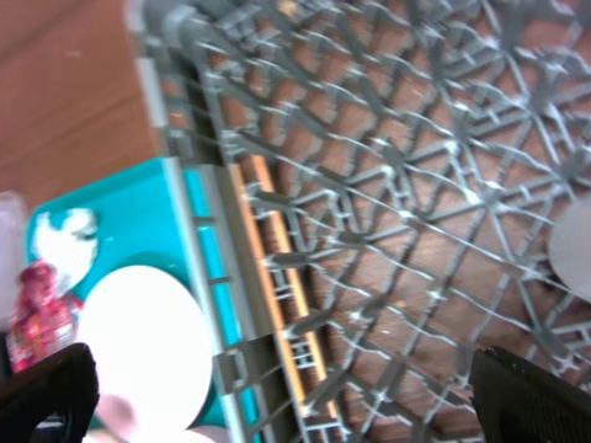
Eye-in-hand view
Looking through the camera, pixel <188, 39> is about 0.386 meters away.
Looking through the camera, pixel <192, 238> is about 0.309 meters away.
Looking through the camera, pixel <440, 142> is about 0.329 meters away.
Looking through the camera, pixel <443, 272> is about 0.322 meters away.
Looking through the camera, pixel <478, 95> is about 0.314 meters away.
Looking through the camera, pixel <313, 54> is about 0.373 meters away.
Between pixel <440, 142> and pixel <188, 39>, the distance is 0.256 meters.
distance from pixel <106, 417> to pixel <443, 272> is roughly 0.391 meters
